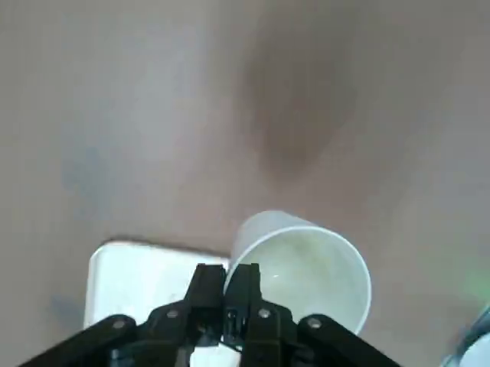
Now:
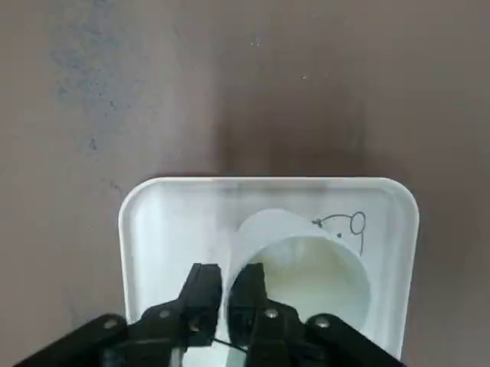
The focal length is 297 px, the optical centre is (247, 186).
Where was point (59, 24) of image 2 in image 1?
[69, 148]
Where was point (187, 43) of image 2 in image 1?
[148, 174]
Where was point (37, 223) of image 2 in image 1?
[36, 248]
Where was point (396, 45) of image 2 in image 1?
[273, 199]
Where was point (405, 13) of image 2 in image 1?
[281, 184]
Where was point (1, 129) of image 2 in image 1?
[22, 196]
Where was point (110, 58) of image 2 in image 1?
[98, 172]
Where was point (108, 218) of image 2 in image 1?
[83, 253]
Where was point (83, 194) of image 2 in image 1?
[69, 239]
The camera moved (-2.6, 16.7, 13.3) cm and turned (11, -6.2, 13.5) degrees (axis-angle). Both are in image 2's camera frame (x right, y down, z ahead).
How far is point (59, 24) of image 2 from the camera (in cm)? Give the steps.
In image 1: (69, 148)
Lens distortion: small
With the camera's turn undone = (69, 148) rotated by (-11, 6.2, -13.5) degrees = (112, 242)
Shift in y = 242 - 24 = 218 px
Pixels from centre = 242 - 186 = 56 px
Depth = (focal length * move down - pixels from centre * move ahead) / shift = (297 * 16.7 - 56 * 13.3) / 218 = (4959.9 - 744.8) / 218 = 4215.1 / 218 = 19.3 cm
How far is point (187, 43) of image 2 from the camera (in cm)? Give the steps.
In image 1: (148, 174)
Lens distortion: small
With the camera's turn undone = (148, 174) rotated by (-11, 6.2, -13.5) degrees = (188, 250)
Shift in y = 250 - 43 = 207 px
Pixels from centre = 250 - 186 = 64 px
Depth = (focal length * move down - pixels from centre * move ahead) / shift = (297 * 16.7 - 64 * 13.3) / 207 = (4959.9 - 851.2) / 207 = 4108.7 / 207 = 19.8 cm
